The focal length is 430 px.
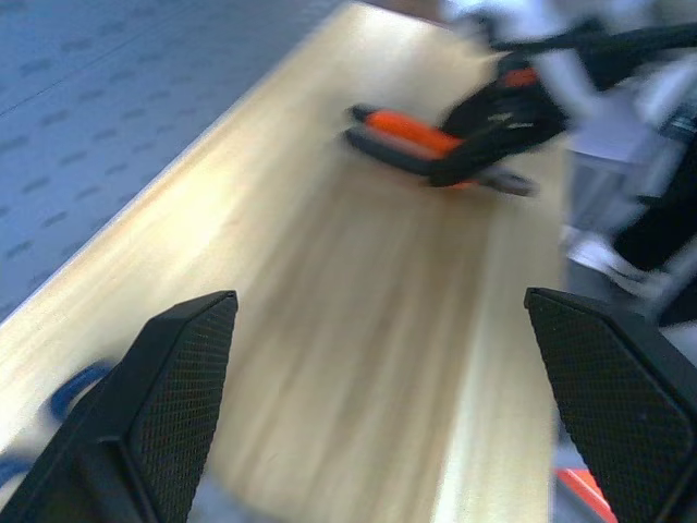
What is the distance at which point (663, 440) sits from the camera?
0.062 meters

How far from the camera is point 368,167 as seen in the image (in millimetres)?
342

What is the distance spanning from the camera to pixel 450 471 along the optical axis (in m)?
0.211

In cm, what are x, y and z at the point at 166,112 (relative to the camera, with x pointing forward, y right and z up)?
(27.6, -11.8, 9.8)

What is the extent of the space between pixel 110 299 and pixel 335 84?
28.5 cm

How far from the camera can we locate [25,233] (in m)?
0.211

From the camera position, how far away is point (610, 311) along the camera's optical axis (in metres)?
0.079

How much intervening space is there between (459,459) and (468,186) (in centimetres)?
21.1

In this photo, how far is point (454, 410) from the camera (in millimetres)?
230

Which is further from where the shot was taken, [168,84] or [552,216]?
[552,216]

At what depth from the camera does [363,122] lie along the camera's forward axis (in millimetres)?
369

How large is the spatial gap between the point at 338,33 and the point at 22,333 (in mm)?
422

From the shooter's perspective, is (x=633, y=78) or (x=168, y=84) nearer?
(x=633, y=78)

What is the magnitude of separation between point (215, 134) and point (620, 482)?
0.331 meters

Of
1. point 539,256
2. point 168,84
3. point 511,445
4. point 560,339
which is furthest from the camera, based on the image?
point 539,256

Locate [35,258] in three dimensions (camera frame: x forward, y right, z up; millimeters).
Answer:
(223, -164, 2)

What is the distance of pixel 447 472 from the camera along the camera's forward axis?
0.690ft

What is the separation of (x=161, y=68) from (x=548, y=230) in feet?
0.953

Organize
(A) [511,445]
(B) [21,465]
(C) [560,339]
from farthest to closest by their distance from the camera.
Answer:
(A) [511,445] → (B) [21,465] → (C) [560,339]

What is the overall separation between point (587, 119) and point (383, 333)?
0.173m

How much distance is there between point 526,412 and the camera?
0.234 m

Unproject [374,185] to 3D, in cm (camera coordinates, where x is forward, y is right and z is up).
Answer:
(32.9, 2.0, 5.9)
